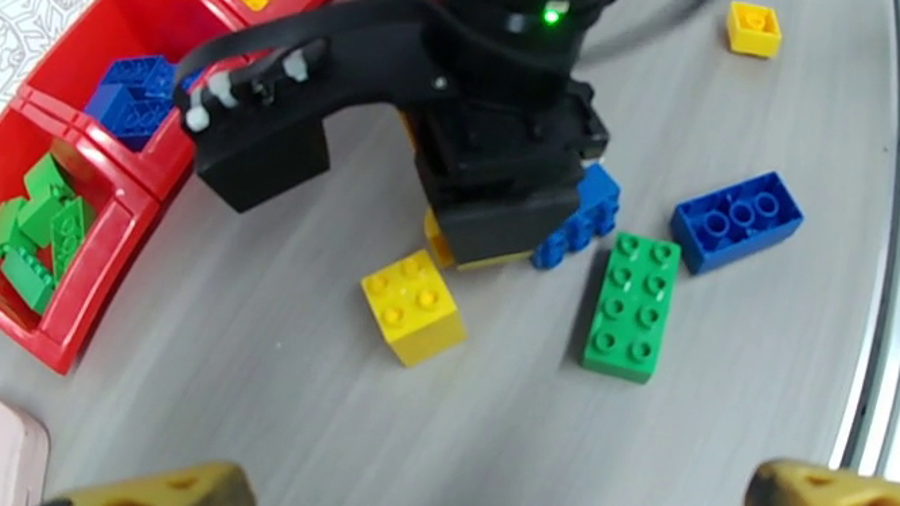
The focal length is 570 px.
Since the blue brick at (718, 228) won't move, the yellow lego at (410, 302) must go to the right in the image to meet it.
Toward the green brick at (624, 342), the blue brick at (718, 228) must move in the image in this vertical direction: down.
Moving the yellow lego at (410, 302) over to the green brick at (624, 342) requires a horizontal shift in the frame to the right.
